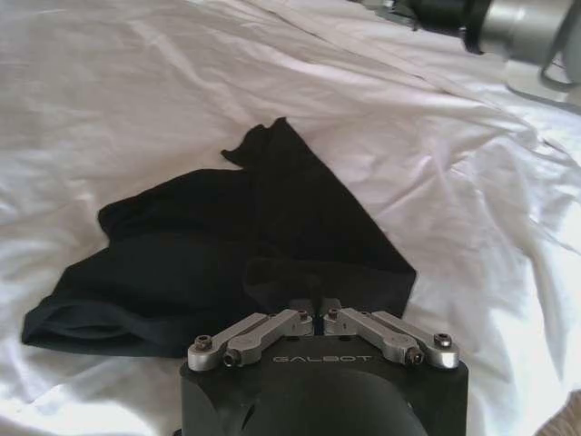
Q: Range to point <541, 360>, in centimeters?
A: 38.9 cm
Q: I want to know how far point <386, 185> is from the camera. In centimeters, please.
A: 54.1 cm
Q: depth of point <180, 69>
In centimeters, please.
A: 72.3 cm
Q: Depth reading at point <262, 213>, in centimeters?
A: 44.2 cm
Q: Report the depth value at point <509, 302>. In centimeters, please.
A: 40.8 cm
